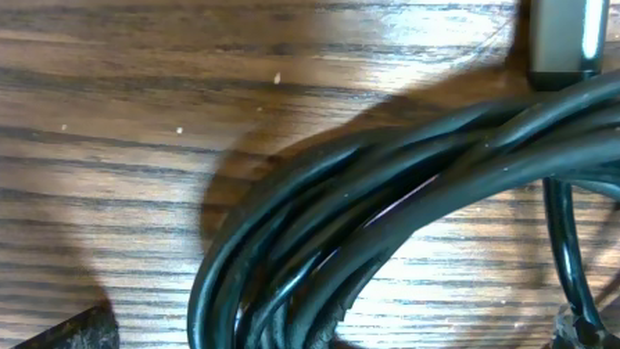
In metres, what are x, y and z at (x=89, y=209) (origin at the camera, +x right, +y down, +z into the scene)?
(-0.041, 0.007, 0.086)

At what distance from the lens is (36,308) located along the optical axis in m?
0.10

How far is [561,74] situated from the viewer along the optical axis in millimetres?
72

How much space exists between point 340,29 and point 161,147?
37 mm

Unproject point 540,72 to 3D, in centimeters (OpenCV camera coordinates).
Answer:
(3.9, -1.7, 7.4)

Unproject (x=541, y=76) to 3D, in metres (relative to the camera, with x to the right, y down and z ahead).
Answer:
(0.039, -0.017, 0.074)

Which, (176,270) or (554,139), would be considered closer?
(554,139)

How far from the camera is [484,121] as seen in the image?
0.241ft

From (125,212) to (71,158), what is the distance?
1.3cm

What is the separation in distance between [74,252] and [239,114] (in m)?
0.04

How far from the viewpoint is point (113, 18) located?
7.2cm

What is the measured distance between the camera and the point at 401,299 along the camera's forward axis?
3.97 inches

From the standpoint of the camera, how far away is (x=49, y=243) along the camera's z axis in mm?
89

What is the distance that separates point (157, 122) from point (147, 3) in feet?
0.06

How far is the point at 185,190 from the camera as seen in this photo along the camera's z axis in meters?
0.09

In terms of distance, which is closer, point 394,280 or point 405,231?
point 405,231

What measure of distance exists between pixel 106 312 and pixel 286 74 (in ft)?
0.20

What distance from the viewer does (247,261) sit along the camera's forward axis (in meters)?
0.08

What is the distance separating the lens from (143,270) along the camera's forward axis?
93mm

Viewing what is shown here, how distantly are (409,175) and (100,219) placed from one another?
0.190 feet
